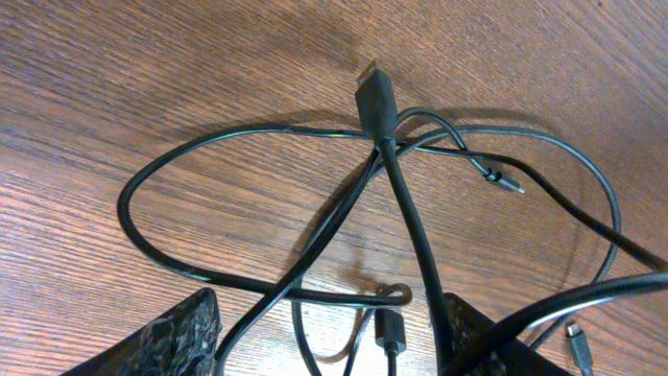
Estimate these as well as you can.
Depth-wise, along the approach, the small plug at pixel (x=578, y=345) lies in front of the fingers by 9.4 cm.
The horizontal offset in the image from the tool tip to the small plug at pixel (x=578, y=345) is 17.3 cm right.
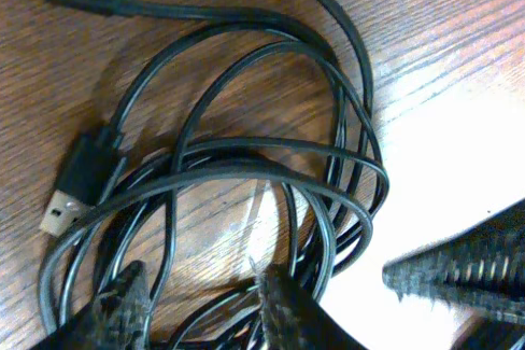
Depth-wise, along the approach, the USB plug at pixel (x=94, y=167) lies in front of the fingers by 2.0 cm.
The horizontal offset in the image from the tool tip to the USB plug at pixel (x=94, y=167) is 3.4 cm left.
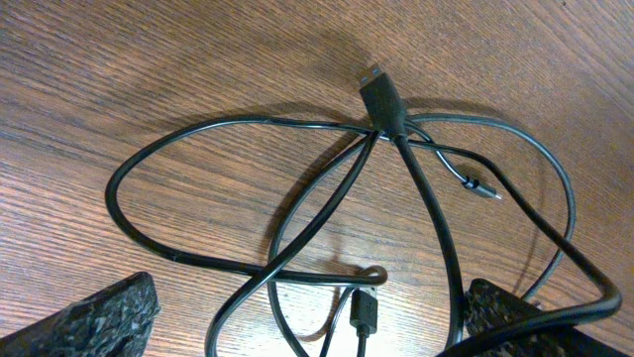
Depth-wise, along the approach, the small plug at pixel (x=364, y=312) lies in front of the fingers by 5.3 cm.
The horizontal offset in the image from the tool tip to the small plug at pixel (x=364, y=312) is 2.6 cm right.
